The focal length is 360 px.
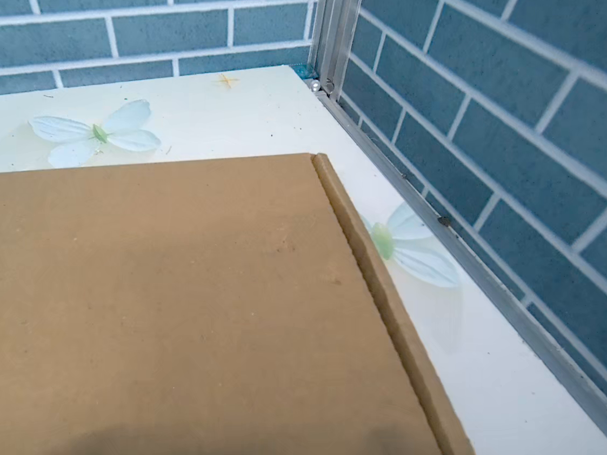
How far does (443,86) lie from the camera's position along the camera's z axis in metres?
0.355

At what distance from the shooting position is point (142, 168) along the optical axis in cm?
18.9

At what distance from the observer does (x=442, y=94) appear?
14.02 inches

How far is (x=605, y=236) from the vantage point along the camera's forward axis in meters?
0.257

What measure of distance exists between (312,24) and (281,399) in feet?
1.445

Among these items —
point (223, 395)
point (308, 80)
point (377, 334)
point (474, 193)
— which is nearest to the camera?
point (223, 395)

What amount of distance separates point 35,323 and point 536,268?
12.52 inches

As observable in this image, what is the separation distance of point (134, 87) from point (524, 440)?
15.67 inches

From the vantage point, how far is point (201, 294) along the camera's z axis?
0.466ft

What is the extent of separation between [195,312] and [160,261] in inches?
1.16

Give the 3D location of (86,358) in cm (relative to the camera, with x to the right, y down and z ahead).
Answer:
(-7.6, 4.3, 11.3)

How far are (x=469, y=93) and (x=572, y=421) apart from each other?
0.229m

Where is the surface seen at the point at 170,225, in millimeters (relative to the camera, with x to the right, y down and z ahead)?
(-63, -1, 165)

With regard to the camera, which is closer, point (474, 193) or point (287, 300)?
point (287, 300)

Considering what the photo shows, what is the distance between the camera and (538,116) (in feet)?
0.939

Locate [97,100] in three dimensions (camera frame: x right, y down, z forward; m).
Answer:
(-0.199, -0.114, 0.337)

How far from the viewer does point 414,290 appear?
0.780ft

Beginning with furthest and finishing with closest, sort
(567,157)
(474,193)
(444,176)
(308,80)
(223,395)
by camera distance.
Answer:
1. (308,80)
2. (444,176)
3. (474,193)
4. (567,157)
5. (223,395)

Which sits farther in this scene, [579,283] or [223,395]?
[579,283]

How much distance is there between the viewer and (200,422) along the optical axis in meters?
0.108

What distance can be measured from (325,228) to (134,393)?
0.110m

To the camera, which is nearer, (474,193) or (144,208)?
(144,208)

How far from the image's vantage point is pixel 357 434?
117 mm
